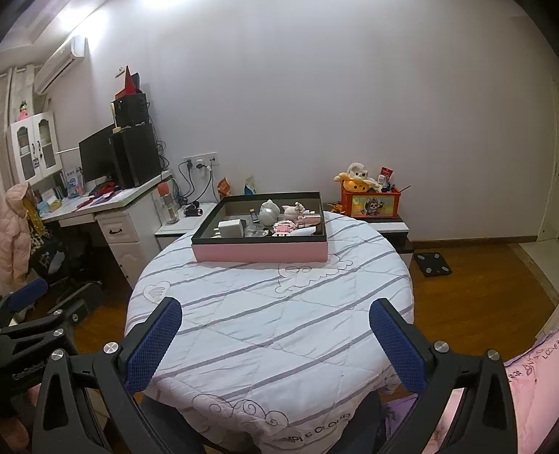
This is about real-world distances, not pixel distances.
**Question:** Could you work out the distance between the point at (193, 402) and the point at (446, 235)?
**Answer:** approximately 1.960 m

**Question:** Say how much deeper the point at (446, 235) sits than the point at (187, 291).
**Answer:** approximately 1.088 m

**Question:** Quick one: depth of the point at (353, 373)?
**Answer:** approximately 0.227 m

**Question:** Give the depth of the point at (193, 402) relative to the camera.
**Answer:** approximately 0.209 m

